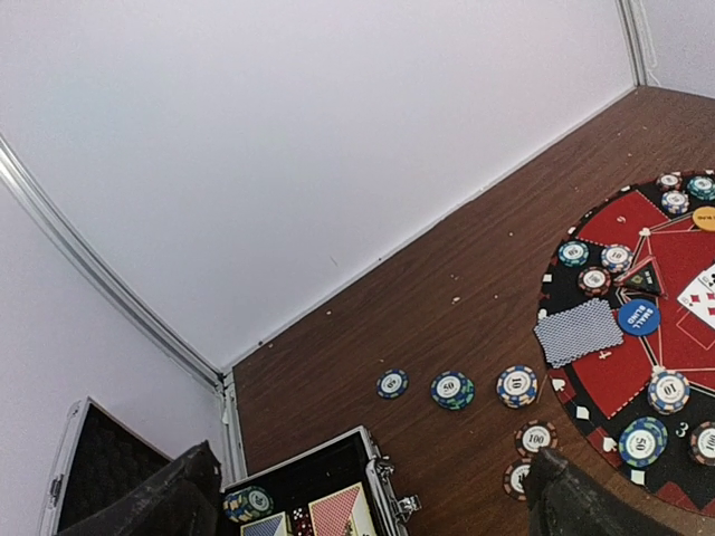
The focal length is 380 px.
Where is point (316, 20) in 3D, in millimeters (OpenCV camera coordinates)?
(-74, -377, 458)

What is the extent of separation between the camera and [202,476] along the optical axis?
85mm

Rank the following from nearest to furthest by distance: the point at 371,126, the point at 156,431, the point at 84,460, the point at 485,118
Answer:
1. the point at 84,460
2. the point at 156,431
3. the point at 371,126
4. the point at 485,118

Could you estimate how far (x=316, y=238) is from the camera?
60.8 centimetres

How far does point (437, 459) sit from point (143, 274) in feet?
1.65

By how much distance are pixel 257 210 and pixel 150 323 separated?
0.852 ft

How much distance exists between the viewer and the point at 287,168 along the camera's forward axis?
0.54 metres

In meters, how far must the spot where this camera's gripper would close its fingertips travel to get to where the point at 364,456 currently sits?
0.28

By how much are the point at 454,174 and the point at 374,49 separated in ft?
0.84

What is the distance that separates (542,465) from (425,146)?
58.6cm

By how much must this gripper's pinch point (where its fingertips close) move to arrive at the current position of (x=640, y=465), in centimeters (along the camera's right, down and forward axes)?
(22.6, 10.2, 13.7)

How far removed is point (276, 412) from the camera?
0.49 metres

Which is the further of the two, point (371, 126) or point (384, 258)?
point (384, 258)

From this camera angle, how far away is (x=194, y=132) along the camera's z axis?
1.549 feet

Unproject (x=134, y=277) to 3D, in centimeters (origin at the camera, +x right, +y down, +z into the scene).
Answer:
(-37.4, -0.2, 52.6)

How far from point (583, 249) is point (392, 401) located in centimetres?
30.7

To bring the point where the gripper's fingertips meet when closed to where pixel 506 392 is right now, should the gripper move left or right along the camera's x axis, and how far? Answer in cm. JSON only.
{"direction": "right", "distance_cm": 13.6}

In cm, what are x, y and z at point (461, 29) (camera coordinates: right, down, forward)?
(15.9, -42.1, 52.7)

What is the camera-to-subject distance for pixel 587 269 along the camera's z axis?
0.40 m

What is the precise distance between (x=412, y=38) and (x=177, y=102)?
37.2 centimetres

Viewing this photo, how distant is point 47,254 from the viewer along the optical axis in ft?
1.28

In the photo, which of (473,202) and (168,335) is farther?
(473,202)

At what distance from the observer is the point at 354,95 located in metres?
0.53

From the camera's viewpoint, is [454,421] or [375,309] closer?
[454,421]

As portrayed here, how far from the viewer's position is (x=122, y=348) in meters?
0.45

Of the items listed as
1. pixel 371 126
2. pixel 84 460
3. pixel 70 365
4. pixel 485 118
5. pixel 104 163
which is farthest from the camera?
pixel 485 118

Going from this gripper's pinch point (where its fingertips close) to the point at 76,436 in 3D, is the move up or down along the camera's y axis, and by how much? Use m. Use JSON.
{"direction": "down", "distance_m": 0.080}
